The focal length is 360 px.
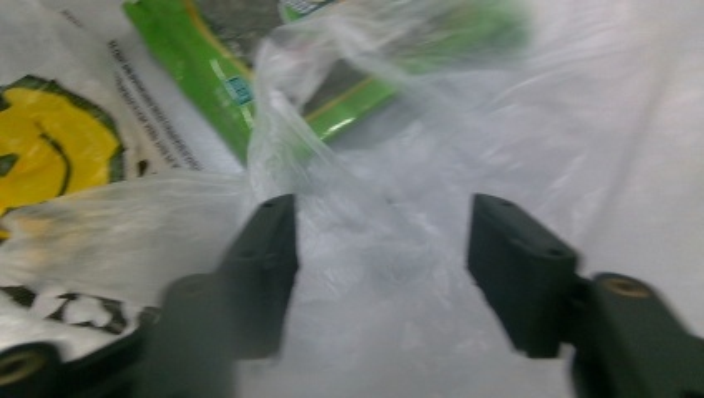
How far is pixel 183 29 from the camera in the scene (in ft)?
0.478

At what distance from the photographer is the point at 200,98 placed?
0.475 ft

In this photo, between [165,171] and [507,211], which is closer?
[507,211]

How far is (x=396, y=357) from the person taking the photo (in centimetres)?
12.6

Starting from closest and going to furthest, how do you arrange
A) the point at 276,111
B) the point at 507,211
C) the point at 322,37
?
the point at 507,211
the point at 276,111
the point at 322,37

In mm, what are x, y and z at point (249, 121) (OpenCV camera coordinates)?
(-36, -27, 127)

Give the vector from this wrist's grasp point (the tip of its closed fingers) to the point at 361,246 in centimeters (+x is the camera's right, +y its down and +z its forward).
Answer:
(-0.5, 1.1, 2.2)

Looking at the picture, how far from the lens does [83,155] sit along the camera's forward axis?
14.1 cm

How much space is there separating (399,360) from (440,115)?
96mm

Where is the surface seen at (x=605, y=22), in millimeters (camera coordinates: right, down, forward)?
(117, -82, 165)

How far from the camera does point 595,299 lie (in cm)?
6.2

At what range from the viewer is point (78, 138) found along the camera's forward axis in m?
0.143

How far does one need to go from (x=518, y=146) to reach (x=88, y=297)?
16.8cm

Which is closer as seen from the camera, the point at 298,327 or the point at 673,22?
the point at 298,327

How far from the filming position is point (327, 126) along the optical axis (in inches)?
5.39

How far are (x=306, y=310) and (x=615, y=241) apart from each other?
0.121 metres

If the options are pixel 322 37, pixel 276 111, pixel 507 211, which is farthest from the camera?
pixel 322 37

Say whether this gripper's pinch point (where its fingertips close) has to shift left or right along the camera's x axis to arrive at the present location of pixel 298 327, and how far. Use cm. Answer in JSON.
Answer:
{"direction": "left", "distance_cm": 2.8}

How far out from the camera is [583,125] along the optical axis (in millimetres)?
151

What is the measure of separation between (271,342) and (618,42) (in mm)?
192

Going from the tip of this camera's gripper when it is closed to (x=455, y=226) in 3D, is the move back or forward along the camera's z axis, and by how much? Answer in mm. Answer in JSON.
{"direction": "forward", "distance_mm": 24}

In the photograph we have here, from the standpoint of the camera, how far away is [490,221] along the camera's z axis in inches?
3.27

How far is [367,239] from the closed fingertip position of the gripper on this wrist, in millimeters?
24

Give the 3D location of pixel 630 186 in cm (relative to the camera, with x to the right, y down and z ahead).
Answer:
(11.3, -0.5, 14.5)

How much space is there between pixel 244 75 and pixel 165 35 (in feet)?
0.133

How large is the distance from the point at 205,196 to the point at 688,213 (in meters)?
0.190
